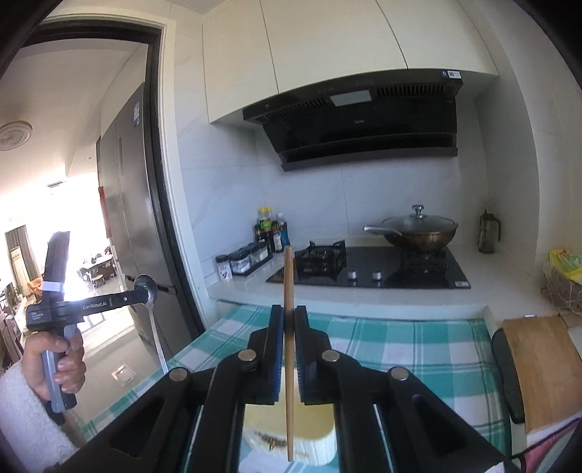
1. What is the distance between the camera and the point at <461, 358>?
Approximately 0.360 m.
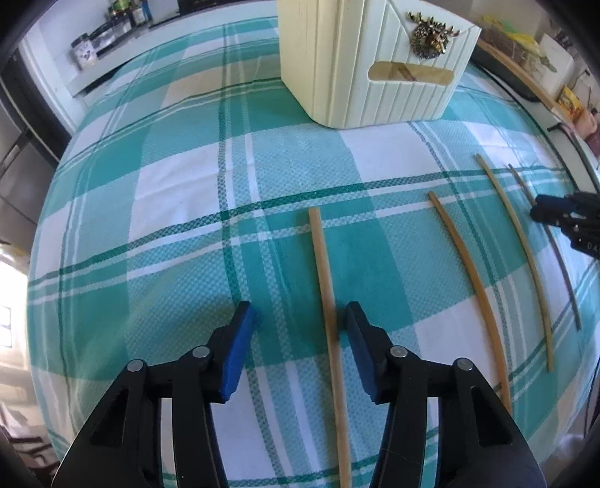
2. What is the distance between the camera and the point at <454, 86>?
Approximately 0.142 m.
